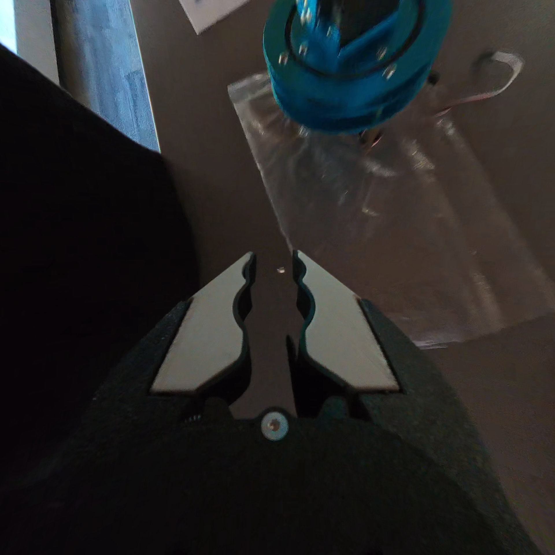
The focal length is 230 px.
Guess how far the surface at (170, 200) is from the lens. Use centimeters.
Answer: The surface at (170, 200) sits about 23.6 cm away.
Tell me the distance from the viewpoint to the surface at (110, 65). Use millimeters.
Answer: It's roughly 1791 mm from the lens.
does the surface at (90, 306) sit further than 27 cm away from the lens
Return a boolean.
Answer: False
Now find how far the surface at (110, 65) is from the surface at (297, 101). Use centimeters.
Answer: About 256.7 cm apart.
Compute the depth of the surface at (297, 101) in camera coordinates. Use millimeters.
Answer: I'd estimate 165 mm.
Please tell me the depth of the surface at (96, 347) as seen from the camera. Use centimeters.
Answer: Depth: 14.1 cm.
